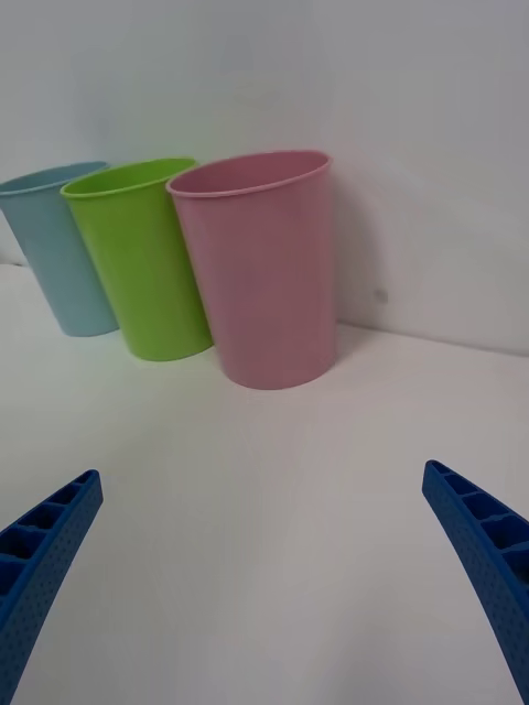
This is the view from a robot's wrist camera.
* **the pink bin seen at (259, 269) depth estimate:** 41 cm
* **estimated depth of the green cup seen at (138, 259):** 49 cm
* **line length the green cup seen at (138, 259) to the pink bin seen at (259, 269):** 16 cm
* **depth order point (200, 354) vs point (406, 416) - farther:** point (200, 354)
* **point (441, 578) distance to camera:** 29 cm
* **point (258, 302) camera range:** 43 cm
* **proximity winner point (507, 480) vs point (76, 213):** point (507, 480)
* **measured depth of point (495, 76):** 36 cm
